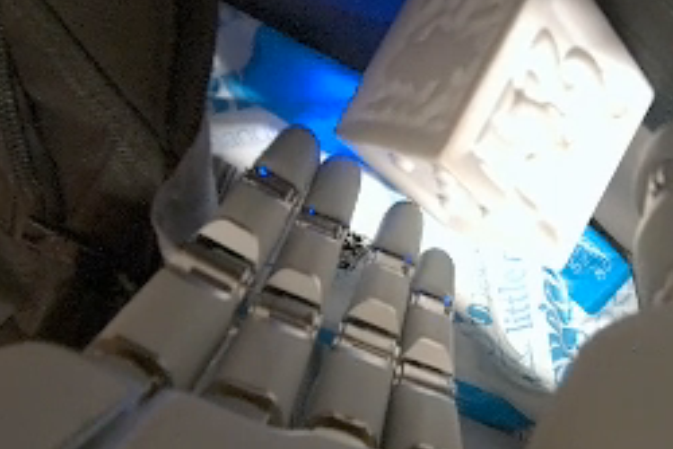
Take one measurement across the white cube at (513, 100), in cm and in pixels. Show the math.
Actual size ~ 6.6 cm
Edges: (393, 30), (620, 163)
Size in pixels = sqrt((620 - 393)**2 + (163 - 30)**2) = 263 px
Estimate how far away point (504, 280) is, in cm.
24.5
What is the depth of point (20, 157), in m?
0.184
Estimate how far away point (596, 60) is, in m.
0.142
